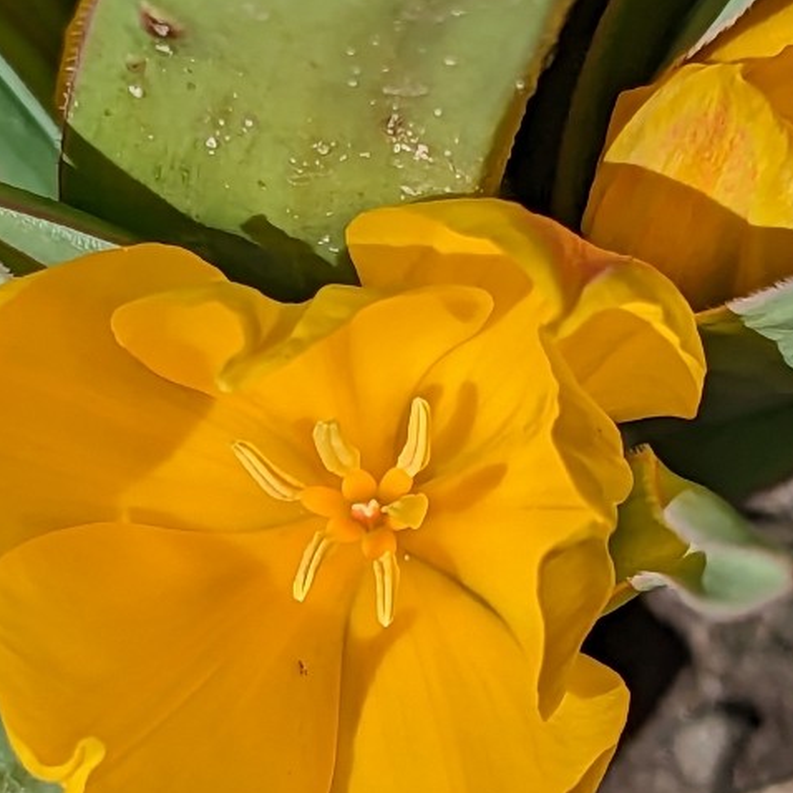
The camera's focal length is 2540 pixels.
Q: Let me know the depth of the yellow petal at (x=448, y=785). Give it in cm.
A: 25.4 centimetres
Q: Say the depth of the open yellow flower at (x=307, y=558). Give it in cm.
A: 26.0 centimetres
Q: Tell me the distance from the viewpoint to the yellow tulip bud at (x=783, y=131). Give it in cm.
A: 23.5 centimetres
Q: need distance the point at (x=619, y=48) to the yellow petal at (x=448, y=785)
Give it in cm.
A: 7.7 centimetres
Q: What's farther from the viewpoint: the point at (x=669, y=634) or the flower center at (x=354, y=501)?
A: the point at (x=669, y=634)
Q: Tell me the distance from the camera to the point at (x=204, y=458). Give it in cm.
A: 26.7 centimetres
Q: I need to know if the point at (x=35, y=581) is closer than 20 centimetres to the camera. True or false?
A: false
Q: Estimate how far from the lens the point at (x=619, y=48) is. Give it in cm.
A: 25.9 centimetres
